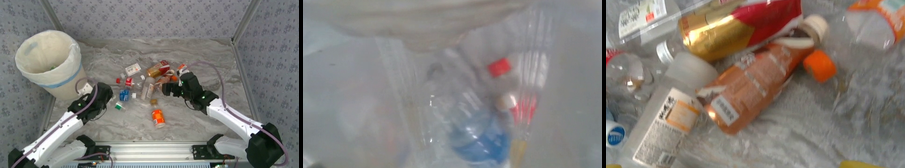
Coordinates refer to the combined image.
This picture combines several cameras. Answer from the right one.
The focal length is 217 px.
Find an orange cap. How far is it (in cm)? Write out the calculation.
Location: (820, 64)
Edges: (810, 54), (829, 78)
Span in pixels = √((829 - 810)² + (78 - 54)²) = 31 px
Real span ≈ 3.0 cm
Depth = focal length × real span / span in pixels = 217 × 3.0 / 31 = 21.0 cm
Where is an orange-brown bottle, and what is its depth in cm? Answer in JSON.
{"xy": [755, 88], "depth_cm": 20.5}
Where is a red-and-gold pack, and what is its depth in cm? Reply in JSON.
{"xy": [739, 14], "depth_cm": 23.3}
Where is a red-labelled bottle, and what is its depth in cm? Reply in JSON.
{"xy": [617, 68], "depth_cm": 27.4}
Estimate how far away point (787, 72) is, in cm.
21.7
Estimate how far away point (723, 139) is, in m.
0.25
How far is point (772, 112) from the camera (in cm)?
24.6
